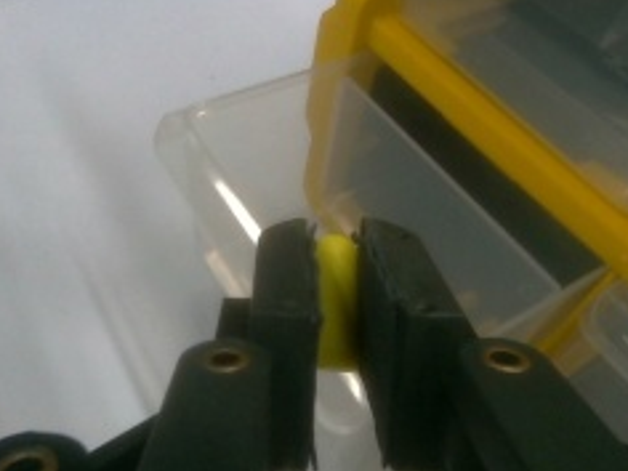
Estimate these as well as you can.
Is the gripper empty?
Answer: No, it's holding something.
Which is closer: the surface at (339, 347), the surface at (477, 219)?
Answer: the surface at (339, 347)
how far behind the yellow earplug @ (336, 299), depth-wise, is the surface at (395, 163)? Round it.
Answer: around 12cm
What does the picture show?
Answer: A black gripper holds a small yellow cylindrical object above an open clear plastic drawer in a yellow-framed unit on a pale surface.
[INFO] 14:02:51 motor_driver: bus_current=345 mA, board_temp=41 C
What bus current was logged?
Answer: The logged bus current was 345 mA.
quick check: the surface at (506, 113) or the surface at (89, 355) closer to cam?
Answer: the surface at (506, 113)
